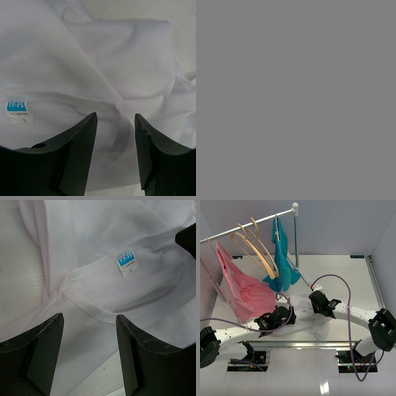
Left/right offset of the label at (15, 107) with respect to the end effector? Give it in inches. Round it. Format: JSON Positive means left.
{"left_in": 4}

